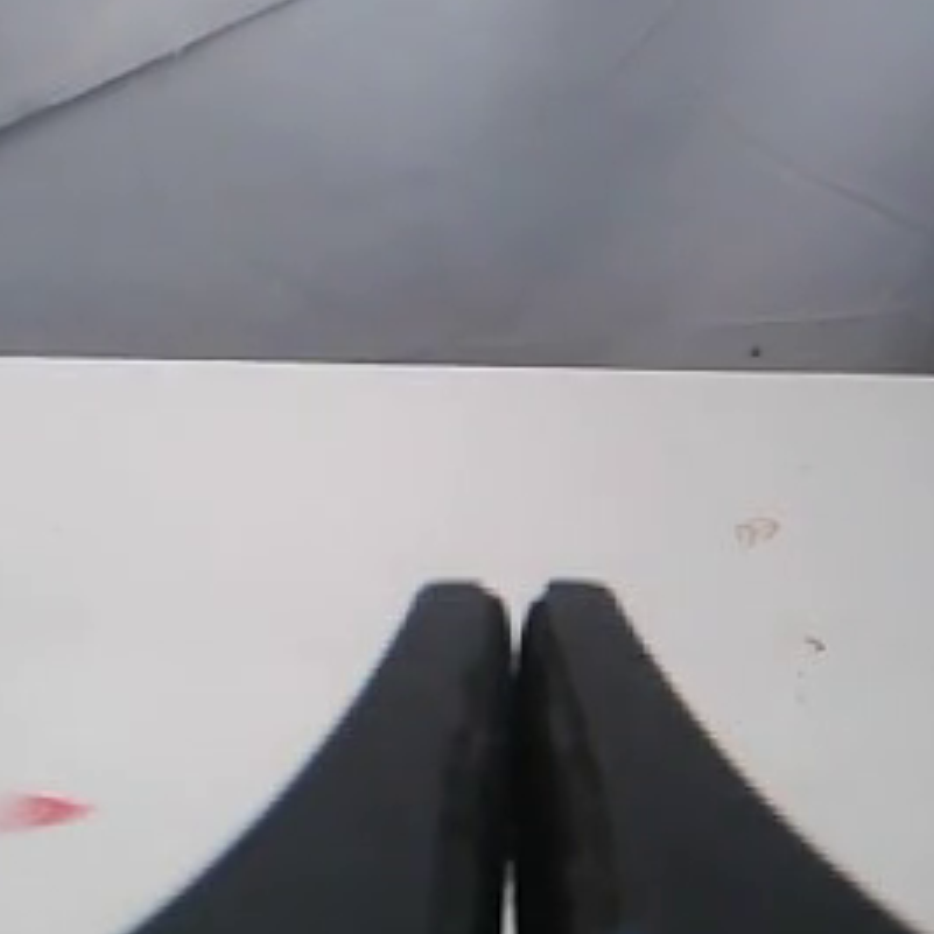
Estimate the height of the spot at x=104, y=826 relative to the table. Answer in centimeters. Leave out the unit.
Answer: 0.0
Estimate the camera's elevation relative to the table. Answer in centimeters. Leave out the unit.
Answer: 29.8
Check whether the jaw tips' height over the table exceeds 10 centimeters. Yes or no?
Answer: yes
